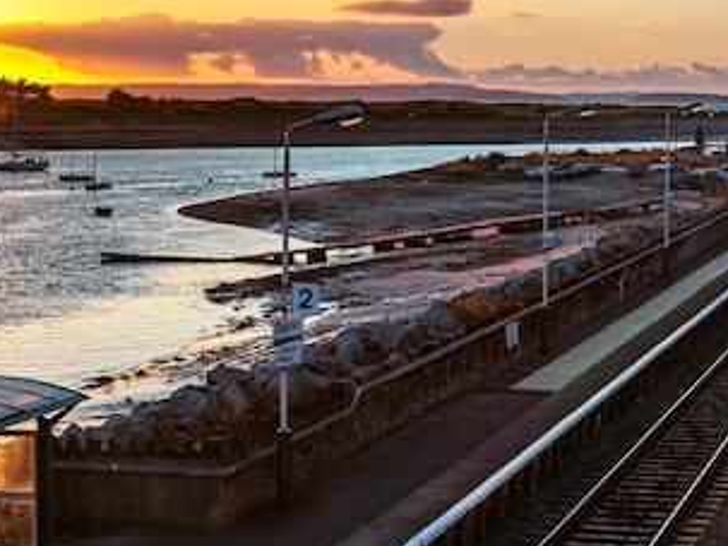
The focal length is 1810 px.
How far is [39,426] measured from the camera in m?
18.0

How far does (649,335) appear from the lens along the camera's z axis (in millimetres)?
40811

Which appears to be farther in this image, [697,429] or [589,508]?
[697,429]

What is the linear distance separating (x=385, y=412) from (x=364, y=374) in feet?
6.29

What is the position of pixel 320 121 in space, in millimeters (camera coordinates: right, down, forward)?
(-547, -1921, 22989)

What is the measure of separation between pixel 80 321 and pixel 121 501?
152ft

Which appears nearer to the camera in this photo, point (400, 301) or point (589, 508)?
point (589, 508)

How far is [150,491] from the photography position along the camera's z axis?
2265 centimetres

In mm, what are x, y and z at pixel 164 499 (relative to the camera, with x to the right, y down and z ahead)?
(-2481, 2814, 22584)

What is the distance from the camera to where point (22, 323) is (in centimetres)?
6919

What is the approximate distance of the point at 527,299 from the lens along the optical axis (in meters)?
43.7

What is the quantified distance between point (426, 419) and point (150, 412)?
17.8ft

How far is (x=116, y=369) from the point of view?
54.4 meters

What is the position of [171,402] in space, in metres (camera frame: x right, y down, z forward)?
(-3.01, 2.04, 28.44)

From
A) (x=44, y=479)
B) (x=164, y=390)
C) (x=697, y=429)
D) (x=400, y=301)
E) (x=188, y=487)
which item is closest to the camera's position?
(x=44, y=479)

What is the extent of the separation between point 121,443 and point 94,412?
67.5ft

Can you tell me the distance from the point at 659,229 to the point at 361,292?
38.9ft

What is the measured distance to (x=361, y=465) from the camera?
2634 centimetres

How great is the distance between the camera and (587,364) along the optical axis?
3659 cm

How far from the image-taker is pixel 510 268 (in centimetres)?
7595

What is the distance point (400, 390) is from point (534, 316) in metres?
9.92

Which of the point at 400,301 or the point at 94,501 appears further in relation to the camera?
the point at 400,301

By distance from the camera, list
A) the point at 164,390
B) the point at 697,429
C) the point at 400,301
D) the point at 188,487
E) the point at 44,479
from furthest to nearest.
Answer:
the point at 400,301 → the point at 164,390 → the point at 697,429 → the point at 188,487 → the point at 44,479
